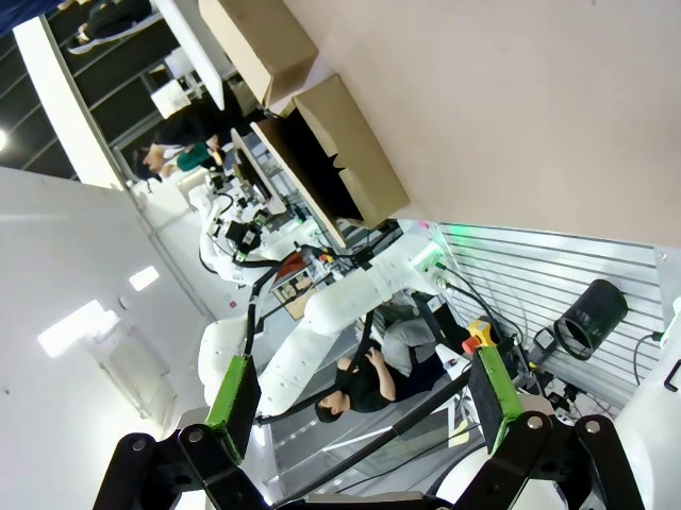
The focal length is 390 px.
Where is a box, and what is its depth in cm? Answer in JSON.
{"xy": [325, 143], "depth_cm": 57.7}
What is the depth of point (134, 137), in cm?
555.5
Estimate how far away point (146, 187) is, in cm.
565.3
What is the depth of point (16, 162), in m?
4.672
